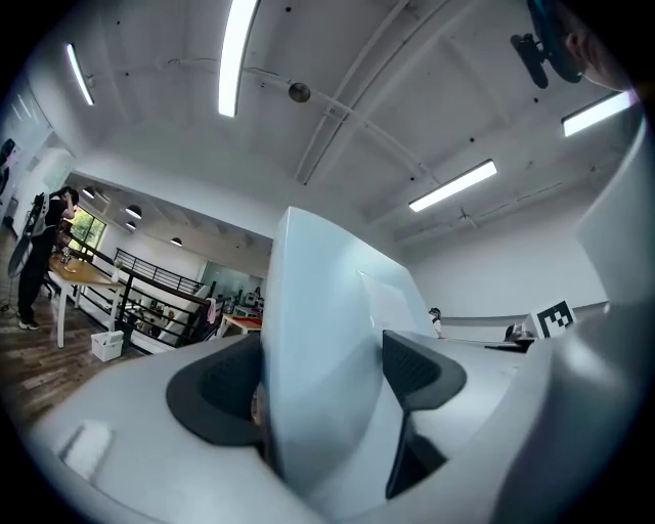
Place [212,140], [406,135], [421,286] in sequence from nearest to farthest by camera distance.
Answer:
[406,135] → [212,140] → [421,286]

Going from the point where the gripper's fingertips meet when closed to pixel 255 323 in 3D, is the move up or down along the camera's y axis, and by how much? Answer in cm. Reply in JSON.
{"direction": "down", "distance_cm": 116.8}

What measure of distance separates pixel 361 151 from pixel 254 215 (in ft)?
6.376

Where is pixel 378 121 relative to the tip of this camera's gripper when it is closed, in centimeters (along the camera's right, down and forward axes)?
(69.8, -184.4, 142.7)

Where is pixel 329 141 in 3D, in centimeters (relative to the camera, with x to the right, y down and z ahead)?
(7.8, -167.6, 188.3)

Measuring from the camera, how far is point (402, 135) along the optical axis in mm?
1609

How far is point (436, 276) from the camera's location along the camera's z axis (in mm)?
2793

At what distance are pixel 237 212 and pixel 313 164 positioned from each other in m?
1.462

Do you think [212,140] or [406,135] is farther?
[212,140]

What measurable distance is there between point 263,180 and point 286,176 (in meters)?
0.441

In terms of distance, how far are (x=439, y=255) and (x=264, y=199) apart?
3646 millimetres

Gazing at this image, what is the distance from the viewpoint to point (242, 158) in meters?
2.336

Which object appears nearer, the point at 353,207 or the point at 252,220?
the point at 252,220

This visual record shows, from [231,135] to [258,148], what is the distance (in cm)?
56.2

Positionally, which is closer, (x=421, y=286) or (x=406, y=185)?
(x=406, y=185)

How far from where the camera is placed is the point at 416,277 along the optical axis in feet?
10.557

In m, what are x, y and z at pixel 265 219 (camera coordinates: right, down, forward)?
(-0.933, -0.643, 2.357)

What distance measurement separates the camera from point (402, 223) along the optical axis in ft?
10.748

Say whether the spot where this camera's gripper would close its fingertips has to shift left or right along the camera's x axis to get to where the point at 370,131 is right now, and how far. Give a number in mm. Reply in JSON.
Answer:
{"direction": "right", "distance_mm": 621}

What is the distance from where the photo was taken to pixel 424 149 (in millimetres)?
1678

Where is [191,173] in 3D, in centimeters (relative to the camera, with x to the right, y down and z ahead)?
(-220.8, -144.5, 191.6)

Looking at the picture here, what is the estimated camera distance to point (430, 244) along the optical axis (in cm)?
314.1

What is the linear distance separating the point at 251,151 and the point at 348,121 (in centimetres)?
186.9

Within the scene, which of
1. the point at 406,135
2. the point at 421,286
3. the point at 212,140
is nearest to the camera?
the point at 406,135

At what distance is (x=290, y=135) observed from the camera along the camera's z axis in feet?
6.692

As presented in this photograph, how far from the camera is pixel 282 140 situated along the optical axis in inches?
84.41

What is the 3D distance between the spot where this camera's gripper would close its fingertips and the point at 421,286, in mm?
3670
